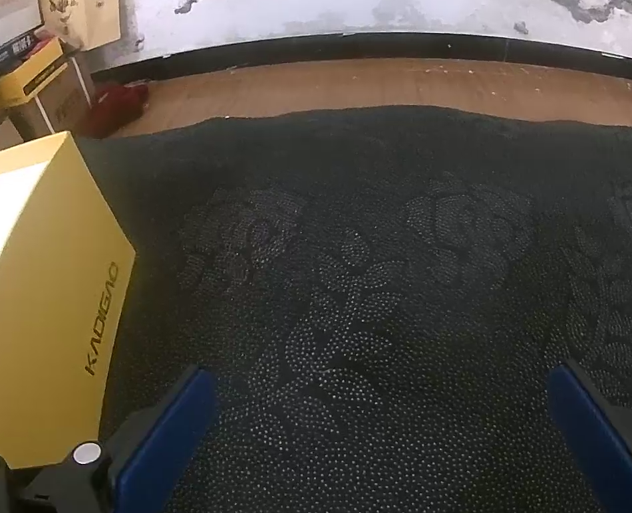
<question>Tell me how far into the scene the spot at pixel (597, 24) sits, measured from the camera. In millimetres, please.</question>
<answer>around 1131 millimetres</answer>
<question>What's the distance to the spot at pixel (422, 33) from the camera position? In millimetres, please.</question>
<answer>around 1298 millimetres</answer>
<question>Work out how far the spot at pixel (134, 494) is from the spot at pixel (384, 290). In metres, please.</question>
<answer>around 0.191 metres</answer>
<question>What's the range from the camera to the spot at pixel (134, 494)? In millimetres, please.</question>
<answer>around 68 millimetres</answer>
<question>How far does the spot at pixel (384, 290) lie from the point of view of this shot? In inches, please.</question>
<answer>around 9.4 inches</answer>
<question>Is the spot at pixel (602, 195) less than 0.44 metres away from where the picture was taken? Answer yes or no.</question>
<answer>yes</answer>
